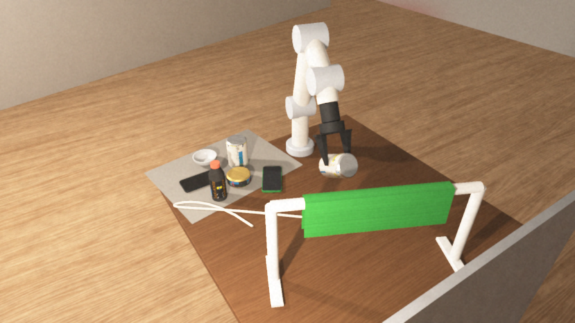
Straight-line distance, the phone at (271, 179) to the can at (237, 150): 16 cm.
The real-world distance between the surface at (137, 317) and the bottle at (217, 182) is approximately 93 cm.
Comparing how far the phone at (271, 179) and the surface at (351, 199) are from the camera, the farther is the phone at (271, 179).
In camera coordinates, the bottle at (217, 182) has a depth of 124 cm.
The camera depth at the surface at (206, 254) is 111 cm.
